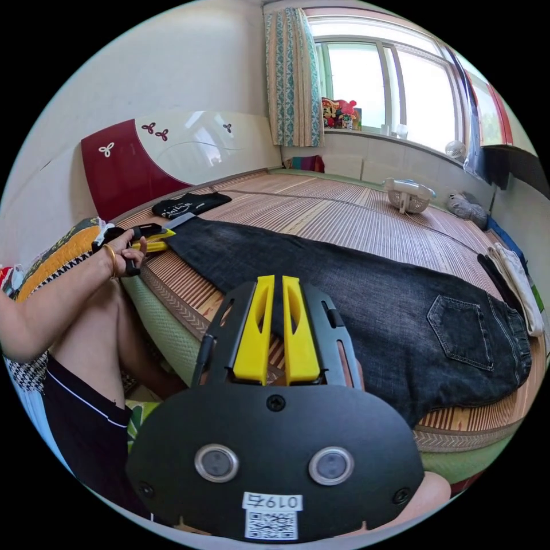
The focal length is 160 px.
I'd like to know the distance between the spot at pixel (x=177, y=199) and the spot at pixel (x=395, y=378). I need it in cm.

152.8 cm.

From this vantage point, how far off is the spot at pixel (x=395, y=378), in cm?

18.8 cm.

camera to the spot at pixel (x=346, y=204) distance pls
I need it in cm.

82.7 cm.

